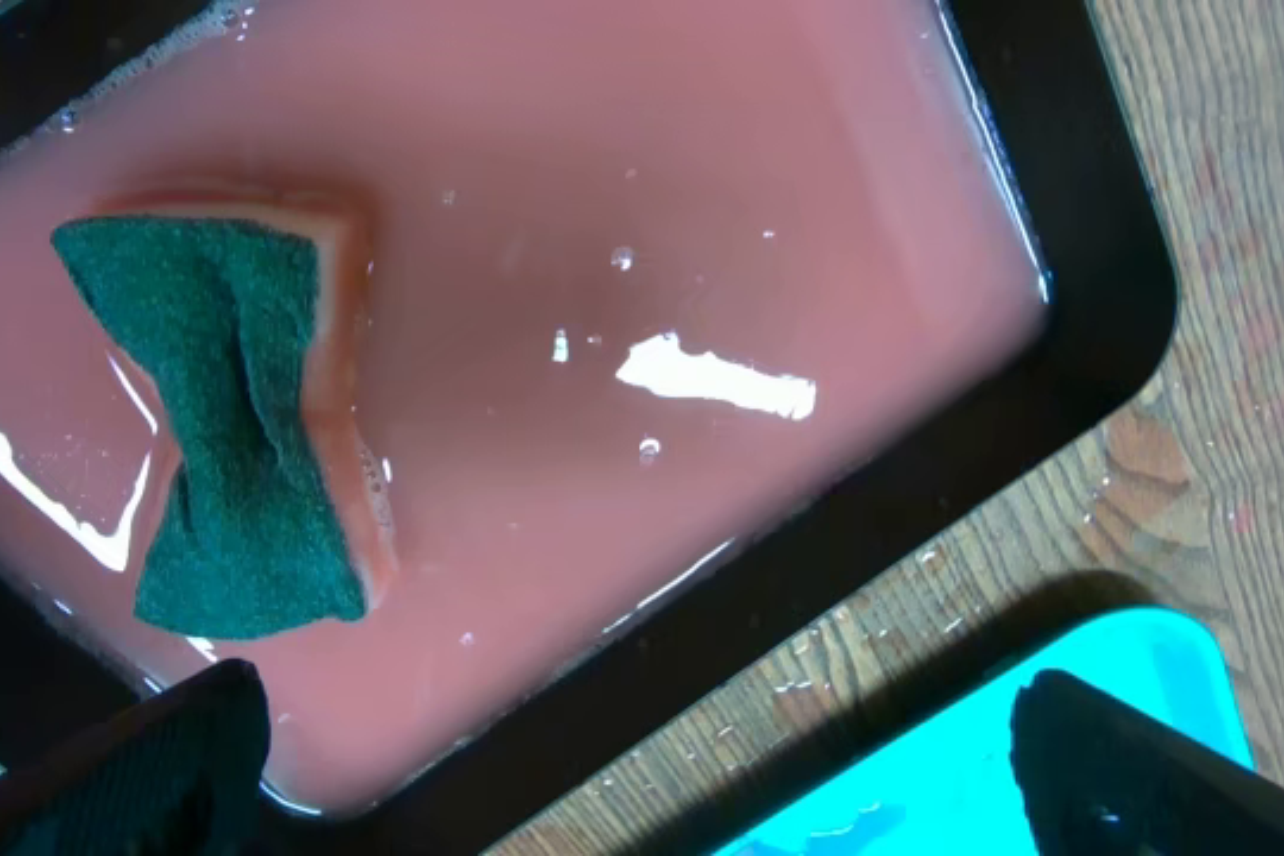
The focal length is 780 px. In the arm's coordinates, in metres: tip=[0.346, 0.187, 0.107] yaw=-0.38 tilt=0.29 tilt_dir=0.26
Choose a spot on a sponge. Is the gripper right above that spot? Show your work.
Sponge: pixel (219, 288)
Where the gripper would land: (538, 445)
Error right in the picture ≈ -0.063 m
Error up in the picture ≈ 0.043 m
Picture right, in the arm's axes = (cos(yaw), sin(yaw)) = (cos(-0.38), sin(-0.38)) = (0.929, -0.371)
Picture up, in the arm's axes = (-sin(yaw), cos(yaw)) = (0.371, 0.929)
Move = error right × picture right + error up × picture up = -0.063 × (0.929, -0.371) + 0.043 × (0.371, 0.929) = (-0.043, 0.063) m
Target = tip + move = (0.346, 0.187) + (-0.043, 0.063) = (0.303, 0.250) m
Distance to move = √((-0.043)² + 0.063²) = 0.076 m
Lined up (within 0.02 m)? 0.076 ≥ 0.02, so no
